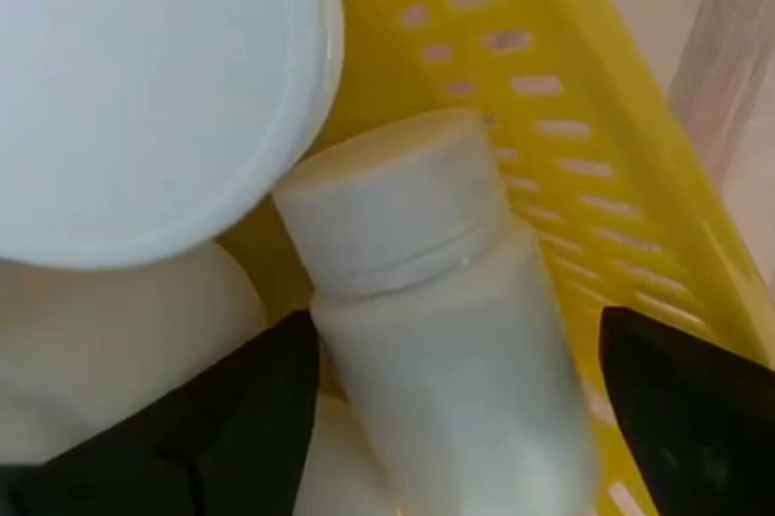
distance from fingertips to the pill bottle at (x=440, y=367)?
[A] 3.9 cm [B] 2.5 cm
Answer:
[B]
